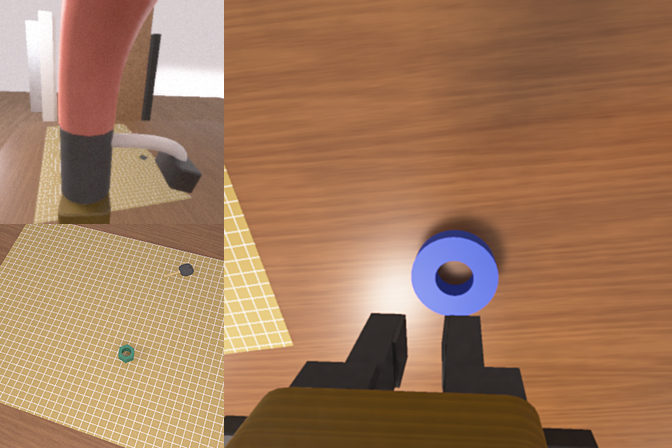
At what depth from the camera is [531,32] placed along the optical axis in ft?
0.661

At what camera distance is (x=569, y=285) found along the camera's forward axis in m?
0.254

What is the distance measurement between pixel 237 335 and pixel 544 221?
31.1 cm

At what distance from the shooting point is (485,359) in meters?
0.281

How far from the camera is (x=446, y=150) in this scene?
8.96 inches

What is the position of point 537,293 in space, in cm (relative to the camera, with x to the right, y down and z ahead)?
(8.0, 6.2, 25.8)

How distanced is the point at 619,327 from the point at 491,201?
0.554 feet

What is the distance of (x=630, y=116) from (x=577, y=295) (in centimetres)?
15.1

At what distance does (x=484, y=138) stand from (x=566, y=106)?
2.54 inches

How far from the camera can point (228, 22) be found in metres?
0.212

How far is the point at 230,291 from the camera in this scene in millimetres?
275

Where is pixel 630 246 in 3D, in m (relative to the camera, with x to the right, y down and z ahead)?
(0.154, 0.018, 0.240)

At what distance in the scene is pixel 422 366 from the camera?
28.7 cm

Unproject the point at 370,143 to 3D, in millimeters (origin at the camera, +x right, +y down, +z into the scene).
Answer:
(-60, -64, 229)

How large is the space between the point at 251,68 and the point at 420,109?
129mm

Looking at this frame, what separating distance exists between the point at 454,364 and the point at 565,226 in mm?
176

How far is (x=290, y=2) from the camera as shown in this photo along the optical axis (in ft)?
0.674

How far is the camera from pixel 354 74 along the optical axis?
216 mm
